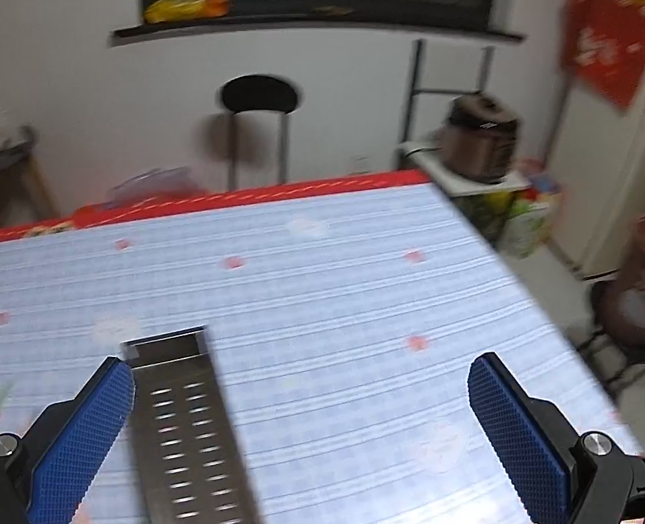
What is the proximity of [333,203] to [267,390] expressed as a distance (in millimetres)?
370

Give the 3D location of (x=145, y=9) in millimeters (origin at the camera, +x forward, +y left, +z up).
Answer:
(1016, 535, 774)

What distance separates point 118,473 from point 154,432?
0.06m

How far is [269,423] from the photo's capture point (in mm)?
397

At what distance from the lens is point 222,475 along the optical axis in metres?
0.35

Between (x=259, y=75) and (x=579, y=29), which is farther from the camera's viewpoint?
(x=579, y=29)

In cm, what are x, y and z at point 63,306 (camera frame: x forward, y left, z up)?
(48.0, 34.7, -6.4)

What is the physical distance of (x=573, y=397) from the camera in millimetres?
423

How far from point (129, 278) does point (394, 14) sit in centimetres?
132.5

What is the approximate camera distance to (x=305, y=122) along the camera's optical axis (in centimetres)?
143.8

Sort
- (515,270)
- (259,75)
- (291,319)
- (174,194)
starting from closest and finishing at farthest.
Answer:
(291,319), (259,75), (174,194), (515,270)

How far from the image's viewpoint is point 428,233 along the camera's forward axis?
2.142 feet

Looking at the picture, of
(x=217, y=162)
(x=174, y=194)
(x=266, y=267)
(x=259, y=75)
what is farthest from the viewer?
(x=217, y=162)

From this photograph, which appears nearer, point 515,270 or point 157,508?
point 157,508

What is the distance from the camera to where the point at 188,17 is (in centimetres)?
105.0

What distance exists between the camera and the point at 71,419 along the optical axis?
7.5 cm

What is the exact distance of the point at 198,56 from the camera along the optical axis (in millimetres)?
1152

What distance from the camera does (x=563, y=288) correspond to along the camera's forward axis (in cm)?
164.3

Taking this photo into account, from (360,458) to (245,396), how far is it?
136 millimetres

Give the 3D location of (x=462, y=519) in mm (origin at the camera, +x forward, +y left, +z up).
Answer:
(323, -135, -246)

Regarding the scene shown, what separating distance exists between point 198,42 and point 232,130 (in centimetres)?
31.4

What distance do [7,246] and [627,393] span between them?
1920 millimetres

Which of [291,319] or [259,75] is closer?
[291,319]
